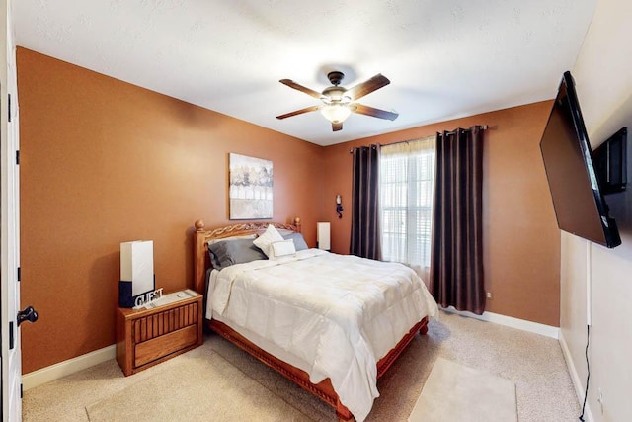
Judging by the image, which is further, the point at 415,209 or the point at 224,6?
the point at 415,209

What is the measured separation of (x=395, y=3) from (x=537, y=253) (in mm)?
3030

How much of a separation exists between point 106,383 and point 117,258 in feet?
3.49

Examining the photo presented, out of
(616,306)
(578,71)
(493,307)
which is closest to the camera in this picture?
(616,306)

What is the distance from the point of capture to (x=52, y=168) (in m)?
2.11

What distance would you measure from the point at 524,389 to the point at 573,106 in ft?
7.08

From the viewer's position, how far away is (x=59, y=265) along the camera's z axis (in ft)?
7.00

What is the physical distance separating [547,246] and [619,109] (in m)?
2.20

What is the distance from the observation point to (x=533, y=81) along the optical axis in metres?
2.43

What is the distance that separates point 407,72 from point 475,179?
169cm

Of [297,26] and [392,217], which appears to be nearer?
[297,26]

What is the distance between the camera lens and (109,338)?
240 centimetres

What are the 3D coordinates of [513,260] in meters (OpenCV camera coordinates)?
(2.40, 0.60, 3.01)

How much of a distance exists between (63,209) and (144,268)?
82 cm

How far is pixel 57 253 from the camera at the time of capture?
2.13 m

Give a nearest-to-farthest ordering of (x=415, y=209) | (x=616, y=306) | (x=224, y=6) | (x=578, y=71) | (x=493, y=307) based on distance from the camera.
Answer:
1. (x=616, y=306)
2. (x=224, y=6)
3. (x=578, y=71)
4. (x=493, y=307)
5. (x=415, y=209)

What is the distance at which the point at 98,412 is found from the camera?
69.2 inches

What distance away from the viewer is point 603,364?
142cm

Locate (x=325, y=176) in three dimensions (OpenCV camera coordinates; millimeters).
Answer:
(186, -683, 4906)

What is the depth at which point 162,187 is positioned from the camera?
2.77m

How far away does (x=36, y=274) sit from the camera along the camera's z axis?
6.65 feet

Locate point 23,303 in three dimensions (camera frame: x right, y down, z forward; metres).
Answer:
(-2.34, 0.74, 1.99)

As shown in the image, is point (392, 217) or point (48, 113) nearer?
point (48, 113)
